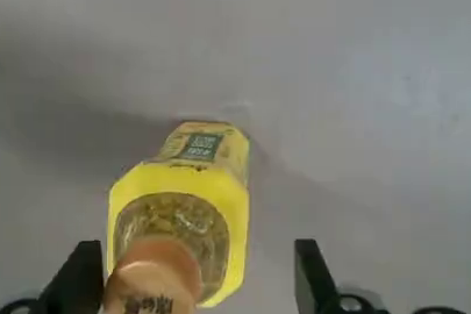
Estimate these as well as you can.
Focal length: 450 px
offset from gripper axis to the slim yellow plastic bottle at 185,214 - Left 0.6 cm / up 0.9 cm.
